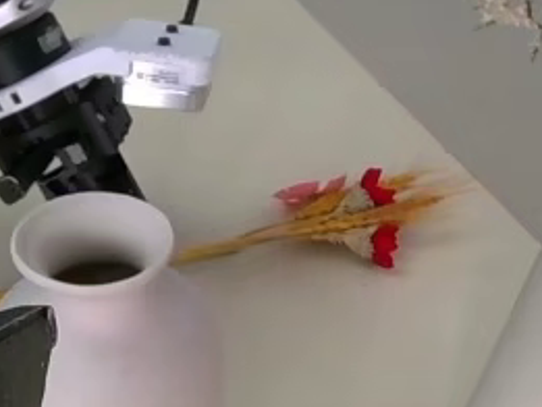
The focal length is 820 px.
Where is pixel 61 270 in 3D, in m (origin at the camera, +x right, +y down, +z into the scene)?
(-0.063, 0.021, 0.246)

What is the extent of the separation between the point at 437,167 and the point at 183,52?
0.824 feet

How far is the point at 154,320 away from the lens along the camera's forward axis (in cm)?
22.8

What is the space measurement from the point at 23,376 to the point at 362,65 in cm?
61.5

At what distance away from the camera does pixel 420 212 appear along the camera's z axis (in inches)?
19.87

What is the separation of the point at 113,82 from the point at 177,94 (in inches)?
1.22

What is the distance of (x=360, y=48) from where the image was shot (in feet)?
2.33

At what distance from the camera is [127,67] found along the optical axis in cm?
35.4

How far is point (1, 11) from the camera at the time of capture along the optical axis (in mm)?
344

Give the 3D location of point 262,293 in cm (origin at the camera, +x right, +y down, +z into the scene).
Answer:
(-0.4, 4.8, 43.2)

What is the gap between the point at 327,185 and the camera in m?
0.52

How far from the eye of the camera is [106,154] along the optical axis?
36.7cm

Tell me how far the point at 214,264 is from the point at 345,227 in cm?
7.5

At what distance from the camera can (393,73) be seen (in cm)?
67.5

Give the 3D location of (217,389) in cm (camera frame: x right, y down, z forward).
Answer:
(-1.7, 5.7, 25.0)

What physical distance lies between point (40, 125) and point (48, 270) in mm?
137

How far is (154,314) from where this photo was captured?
0.23 m
